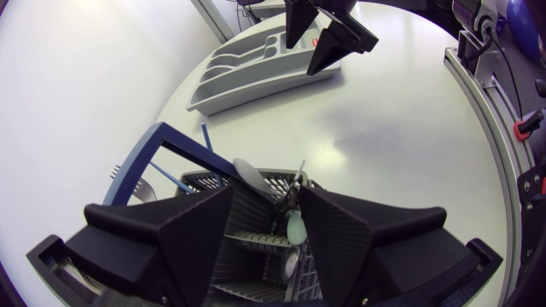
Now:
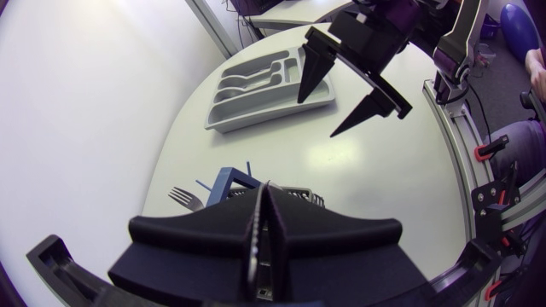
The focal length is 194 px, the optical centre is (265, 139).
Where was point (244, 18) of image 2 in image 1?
[244, 7]
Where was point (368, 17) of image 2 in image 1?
out of view
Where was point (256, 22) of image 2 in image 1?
[256, 10]
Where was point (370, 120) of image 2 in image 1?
[385, 92]
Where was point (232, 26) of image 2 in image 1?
[232, 16]
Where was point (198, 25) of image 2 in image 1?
[195, 13]
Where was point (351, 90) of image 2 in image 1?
[359, 61]
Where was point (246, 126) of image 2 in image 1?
[235, 106]
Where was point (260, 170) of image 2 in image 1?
[246, 155]
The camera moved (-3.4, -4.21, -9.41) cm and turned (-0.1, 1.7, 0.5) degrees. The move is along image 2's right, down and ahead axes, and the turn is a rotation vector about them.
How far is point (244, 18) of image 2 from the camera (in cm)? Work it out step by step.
Same point in image 1: (244, 7)
Lens distortion: too large to triangulate
Depth by eye ≈ 117.1 cm
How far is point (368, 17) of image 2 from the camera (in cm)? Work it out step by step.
Same point in image 1: out of view, so can't triangulate
Depth by eye ≈ 14.1 cm
